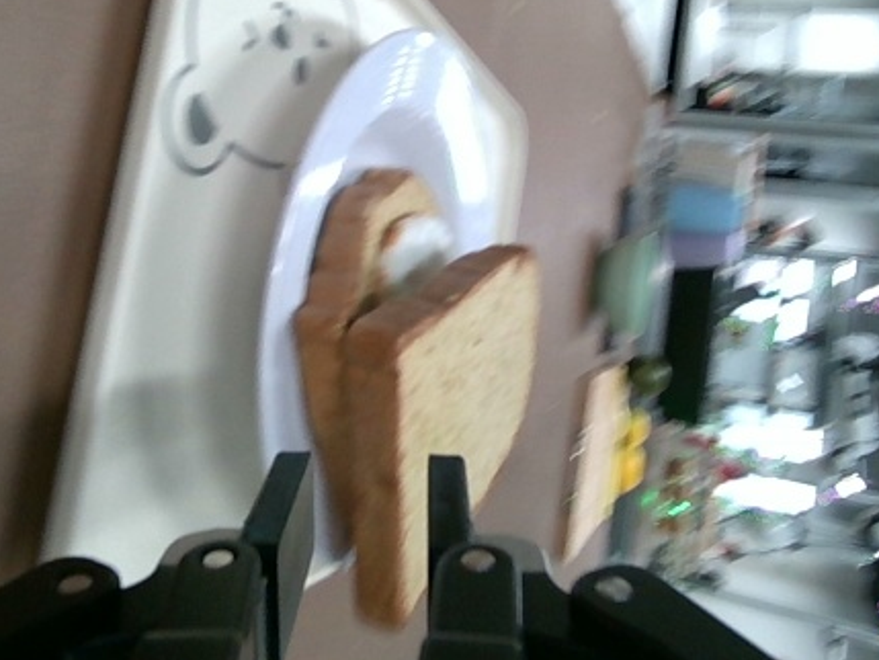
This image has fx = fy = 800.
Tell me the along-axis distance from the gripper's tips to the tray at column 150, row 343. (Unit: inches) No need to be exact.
Approx. 3 inches
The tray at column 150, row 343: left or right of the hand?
Left
